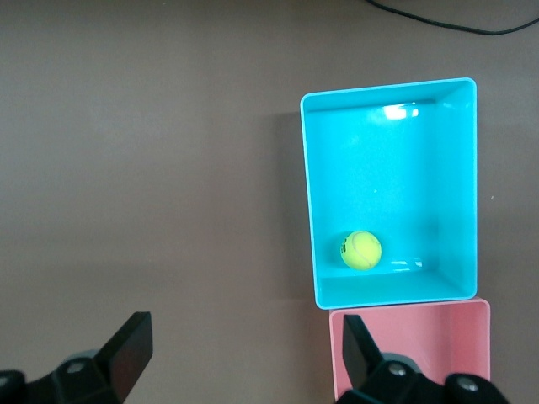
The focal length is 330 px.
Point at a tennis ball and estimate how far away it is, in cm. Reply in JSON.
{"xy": [360, 248], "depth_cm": 51.3}
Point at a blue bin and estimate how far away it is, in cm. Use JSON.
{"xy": [390, 149], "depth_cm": 54.7}
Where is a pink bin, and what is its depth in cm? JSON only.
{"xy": [444, 336], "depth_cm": 58.6}
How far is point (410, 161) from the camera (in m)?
0.55
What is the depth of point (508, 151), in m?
0.54
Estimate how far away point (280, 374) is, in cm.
61.8
